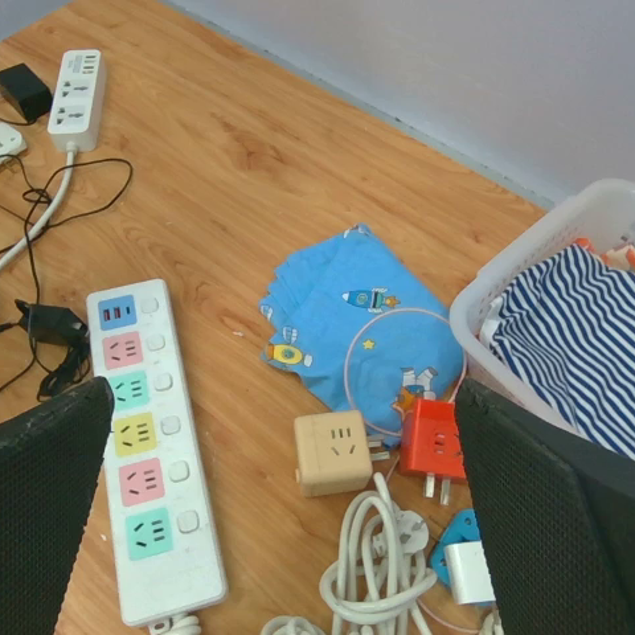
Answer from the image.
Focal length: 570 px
(1) How much jaw opening does the power strip @ (82, 76) require, in inches? No need to be exact.
Solution: 2
(2) Which is the closer of the two, the small black adapter @ (24, 91) or the plug @ (429, 433)?
Solution: plug
(3) What's the 3D distance the plug @ (429, 433) to the power strip @ (82, 76), in inches? No need to be exact.
Solution: 24
